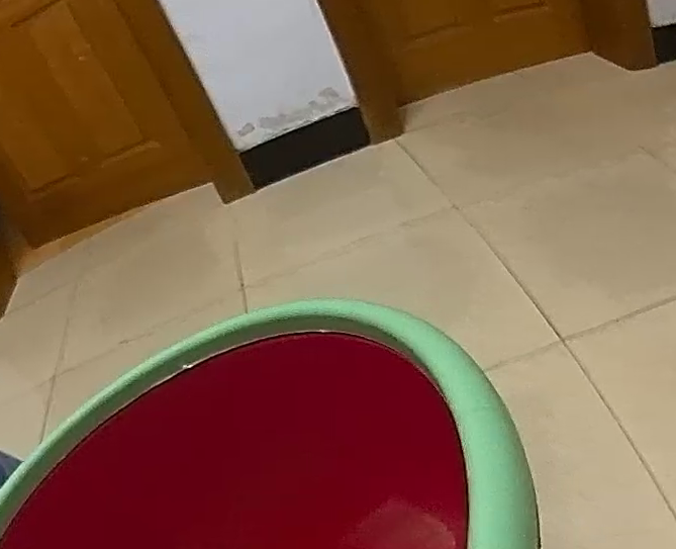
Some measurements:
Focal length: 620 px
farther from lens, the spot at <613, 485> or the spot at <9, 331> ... the spot at <9, 331>
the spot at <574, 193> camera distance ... 1.27 meters
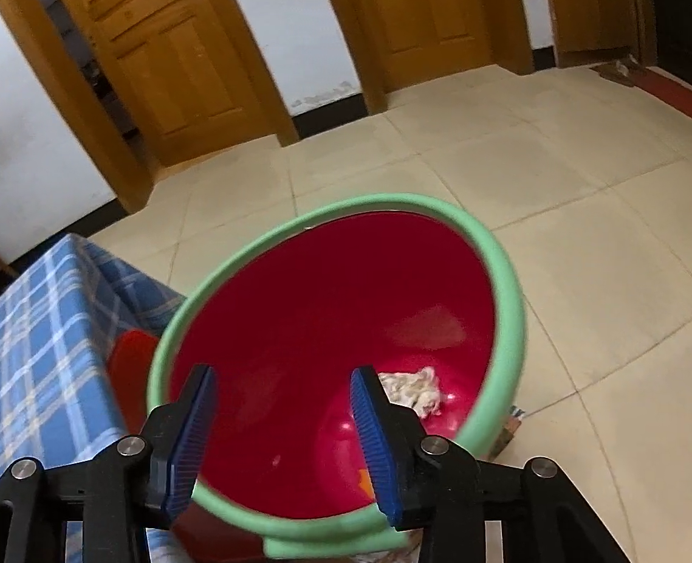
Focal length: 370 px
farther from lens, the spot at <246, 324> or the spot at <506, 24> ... the spot at <506, 24>
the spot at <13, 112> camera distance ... 1.15 meters
